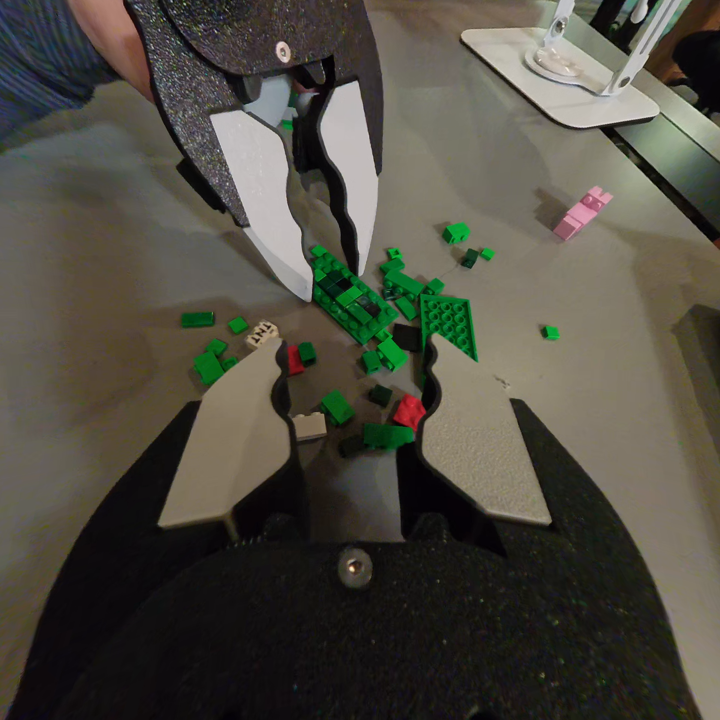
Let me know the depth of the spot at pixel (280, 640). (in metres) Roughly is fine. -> 0.04 metres
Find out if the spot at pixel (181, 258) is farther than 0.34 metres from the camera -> No
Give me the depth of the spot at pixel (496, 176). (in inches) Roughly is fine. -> 11 inches
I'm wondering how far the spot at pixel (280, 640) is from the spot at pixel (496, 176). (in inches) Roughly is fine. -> 13 inches
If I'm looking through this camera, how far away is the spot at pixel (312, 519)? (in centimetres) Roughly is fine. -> 14 centimetres
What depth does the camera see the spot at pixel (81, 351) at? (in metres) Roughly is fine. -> 0.16 metres
